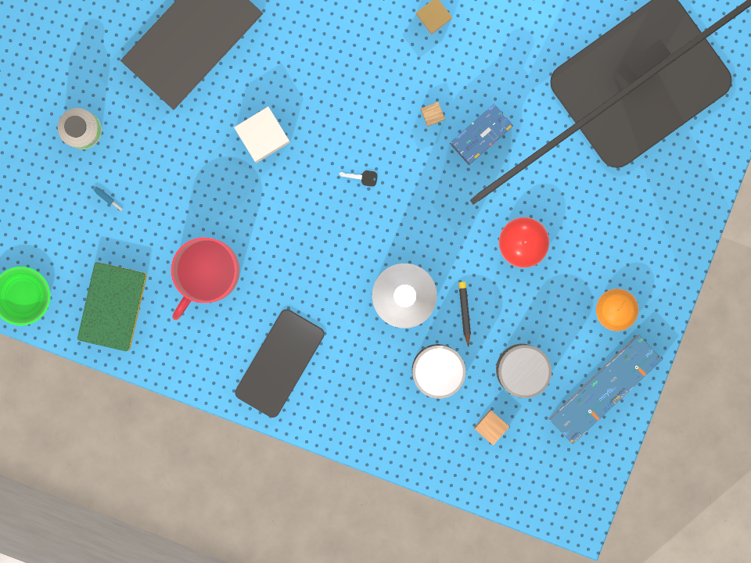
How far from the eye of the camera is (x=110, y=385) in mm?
5810

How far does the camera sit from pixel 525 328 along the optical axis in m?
4.898

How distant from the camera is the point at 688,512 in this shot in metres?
5.810

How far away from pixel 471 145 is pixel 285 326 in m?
0.369

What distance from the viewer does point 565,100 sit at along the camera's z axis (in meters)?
4.888

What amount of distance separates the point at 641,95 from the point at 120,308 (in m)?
0.798

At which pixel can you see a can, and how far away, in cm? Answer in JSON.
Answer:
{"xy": [438, 371], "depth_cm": 478.8}

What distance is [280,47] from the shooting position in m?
4.898

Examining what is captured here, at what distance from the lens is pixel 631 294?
4.865 metres

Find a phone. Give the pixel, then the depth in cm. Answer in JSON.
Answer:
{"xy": [279, 363], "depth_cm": 489.0}

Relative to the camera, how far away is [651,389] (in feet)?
16.069

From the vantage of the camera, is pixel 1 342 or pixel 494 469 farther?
pixel 1 342

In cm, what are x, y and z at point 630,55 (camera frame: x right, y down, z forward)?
(36.1, -32.1, 488.8)

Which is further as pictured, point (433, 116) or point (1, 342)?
point (1, 342)

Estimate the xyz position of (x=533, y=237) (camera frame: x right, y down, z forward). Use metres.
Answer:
(0.222, -0.062, 4.834)

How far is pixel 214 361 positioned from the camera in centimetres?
489.8

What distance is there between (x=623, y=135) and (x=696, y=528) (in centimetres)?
113.0

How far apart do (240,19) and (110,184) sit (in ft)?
0.979
